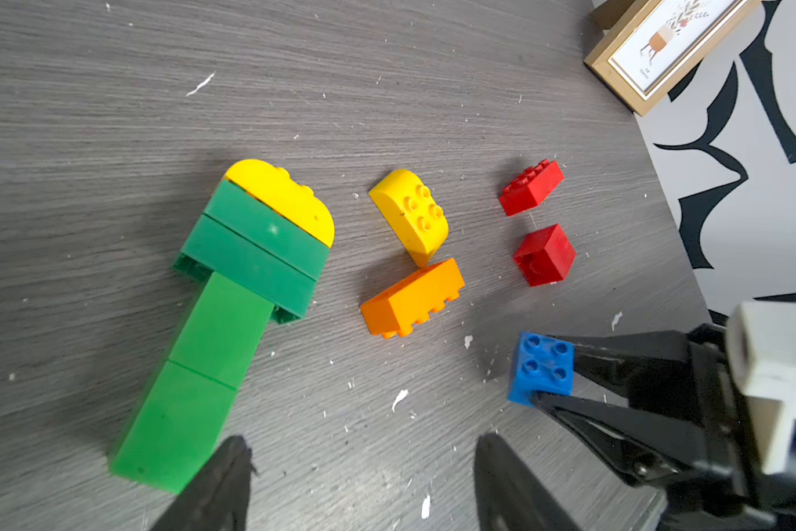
approach-axis distance from the jaw tips to the blue brick @ (545, 355) - 129 mm
end effector lateral offset to the orange brick @ (429, 289) - Right by 45 mm
the blue brick @ (545, 355) side relative to gripper (left/right) - Right
gripper advance needed to reach the orange brick @ (429, 289) - 137 mm
